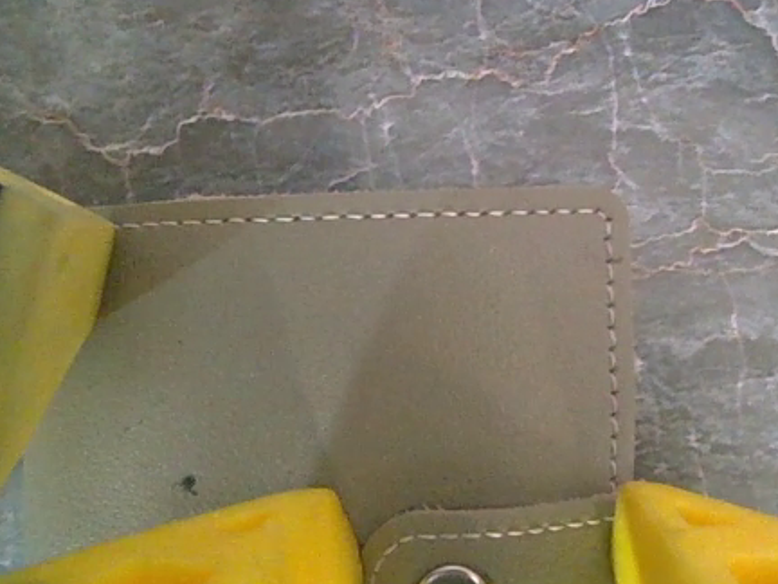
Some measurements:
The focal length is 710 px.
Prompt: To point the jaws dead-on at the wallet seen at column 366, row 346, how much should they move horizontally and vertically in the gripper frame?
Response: Left 1.3 centimeters, up 2.1 centimeters.

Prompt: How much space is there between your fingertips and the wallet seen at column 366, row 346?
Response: 2.6 centimeters.

